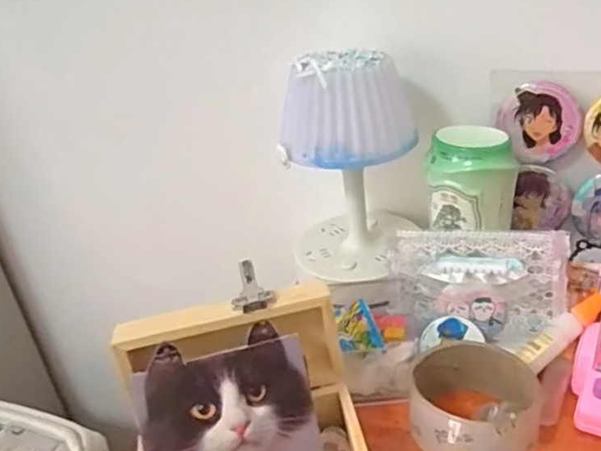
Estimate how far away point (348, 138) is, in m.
0.473
